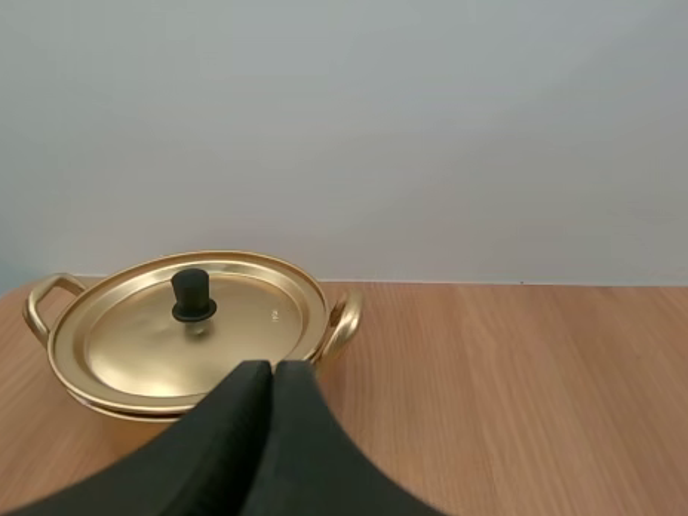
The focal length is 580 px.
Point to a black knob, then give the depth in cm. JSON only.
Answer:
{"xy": [192, 292], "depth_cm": 34.4}

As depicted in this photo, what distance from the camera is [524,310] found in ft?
1.62

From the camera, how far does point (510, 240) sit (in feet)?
1.67

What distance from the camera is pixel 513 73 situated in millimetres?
440

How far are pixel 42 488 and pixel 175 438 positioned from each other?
31.6 cm

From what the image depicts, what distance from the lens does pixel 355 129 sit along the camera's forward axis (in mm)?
468

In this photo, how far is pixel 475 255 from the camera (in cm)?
51.8

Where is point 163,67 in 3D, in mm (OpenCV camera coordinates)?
(-142, -151, 448)

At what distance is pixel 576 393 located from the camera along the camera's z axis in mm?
402

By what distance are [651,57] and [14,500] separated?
1.713ft

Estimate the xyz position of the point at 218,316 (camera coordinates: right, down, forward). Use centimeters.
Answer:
(-7.8, 3.6, 35.9)

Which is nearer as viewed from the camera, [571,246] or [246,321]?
[246,321]

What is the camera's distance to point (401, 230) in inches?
20.10

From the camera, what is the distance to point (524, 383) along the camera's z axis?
41.5cm

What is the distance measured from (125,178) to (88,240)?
7.8 cm

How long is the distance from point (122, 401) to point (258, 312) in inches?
3.96

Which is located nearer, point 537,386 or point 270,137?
point 537,386

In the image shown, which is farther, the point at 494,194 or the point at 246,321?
the point at 494,194
